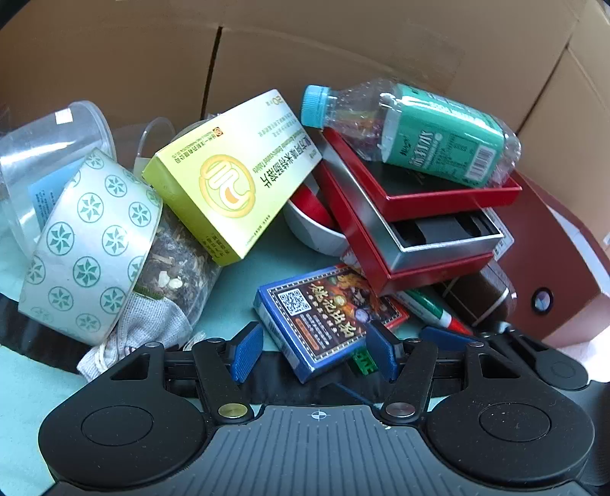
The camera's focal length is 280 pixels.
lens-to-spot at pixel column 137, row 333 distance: 105 millimeters
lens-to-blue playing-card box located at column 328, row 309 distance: 172 millimeters
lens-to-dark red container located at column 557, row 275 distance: 188 millimeters
